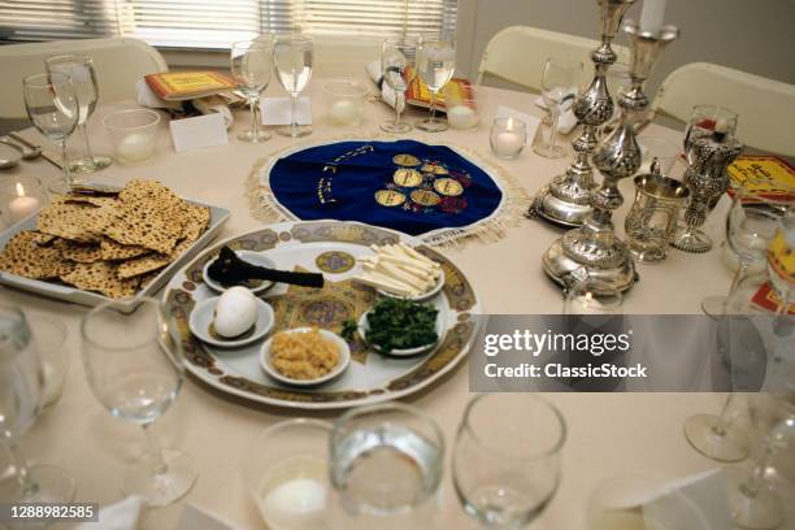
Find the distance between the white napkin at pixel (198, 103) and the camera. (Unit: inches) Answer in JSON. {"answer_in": 57.1}
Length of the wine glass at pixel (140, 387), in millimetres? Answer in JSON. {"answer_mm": 188}
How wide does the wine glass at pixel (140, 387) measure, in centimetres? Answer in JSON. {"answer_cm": 7.9}
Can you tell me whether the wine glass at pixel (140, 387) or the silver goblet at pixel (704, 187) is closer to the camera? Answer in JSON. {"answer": "wine glass"}
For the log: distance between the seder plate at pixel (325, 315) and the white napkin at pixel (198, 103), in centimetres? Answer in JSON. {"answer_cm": 60.0}
